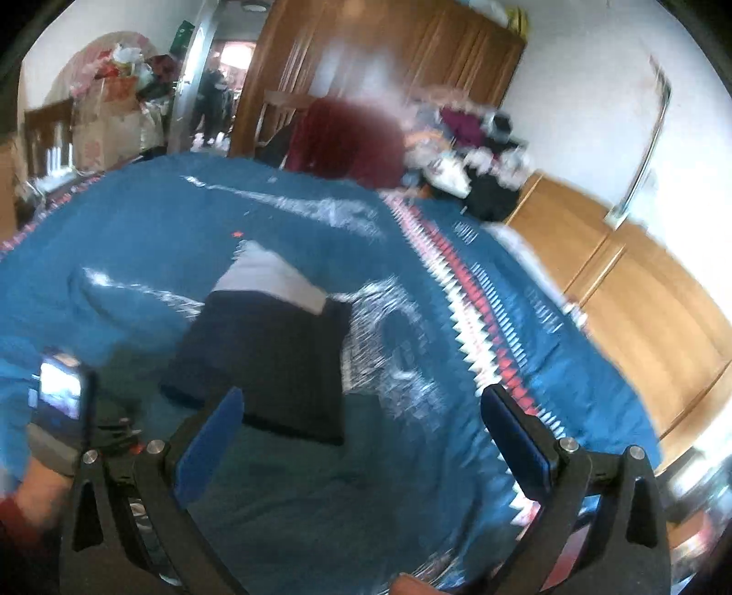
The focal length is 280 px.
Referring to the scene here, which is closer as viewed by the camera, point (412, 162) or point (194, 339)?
point (194, 339)

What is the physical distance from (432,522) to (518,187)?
1.561m

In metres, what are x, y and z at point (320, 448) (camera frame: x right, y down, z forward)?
(-0.059, 0.187, 0.339)

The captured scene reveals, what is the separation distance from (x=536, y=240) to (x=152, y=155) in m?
2.511

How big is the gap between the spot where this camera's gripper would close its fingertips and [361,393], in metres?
0.316

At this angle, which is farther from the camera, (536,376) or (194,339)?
(536,376)

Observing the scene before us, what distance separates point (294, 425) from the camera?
33.8cm

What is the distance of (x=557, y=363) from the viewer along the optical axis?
1.716ft

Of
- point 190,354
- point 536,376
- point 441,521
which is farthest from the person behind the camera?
point 536,376

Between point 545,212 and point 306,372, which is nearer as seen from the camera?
point 306,372

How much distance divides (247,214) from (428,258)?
1.862 ft

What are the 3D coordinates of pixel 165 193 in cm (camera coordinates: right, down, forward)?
(-62.6, -35.9, 67.3)

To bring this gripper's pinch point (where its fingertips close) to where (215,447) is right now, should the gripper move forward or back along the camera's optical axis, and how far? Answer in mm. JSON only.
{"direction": "back", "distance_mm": 52}

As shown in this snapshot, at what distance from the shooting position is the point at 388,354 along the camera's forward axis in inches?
19.67

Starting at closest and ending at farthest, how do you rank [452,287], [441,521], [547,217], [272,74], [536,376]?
[441,521] → [536,376] → [452,287] → [547,217] → [272,74]

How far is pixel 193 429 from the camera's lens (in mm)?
72

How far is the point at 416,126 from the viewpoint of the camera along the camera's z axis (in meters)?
1.450

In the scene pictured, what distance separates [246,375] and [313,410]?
0.103 meters

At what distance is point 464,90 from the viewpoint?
1.540 meters

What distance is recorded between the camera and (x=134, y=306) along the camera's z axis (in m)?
0.375

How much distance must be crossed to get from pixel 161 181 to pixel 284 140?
908 millimetres

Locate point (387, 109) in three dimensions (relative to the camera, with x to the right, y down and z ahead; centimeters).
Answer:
(14.3, -123.3, 144.3)

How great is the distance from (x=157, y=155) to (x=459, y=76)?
2.330 meters

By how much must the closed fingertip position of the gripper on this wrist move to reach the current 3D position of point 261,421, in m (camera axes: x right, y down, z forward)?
(-0.135, 0.111, 0.200)

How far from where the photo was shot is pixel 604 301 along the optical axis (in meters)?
0.746

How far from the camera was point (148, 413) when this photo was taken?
27.9 centimetres

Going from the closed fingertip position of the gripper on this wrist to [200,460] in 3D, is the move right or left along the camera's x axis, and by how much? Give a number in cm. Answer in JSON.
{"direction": "left", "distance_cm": 5.2}
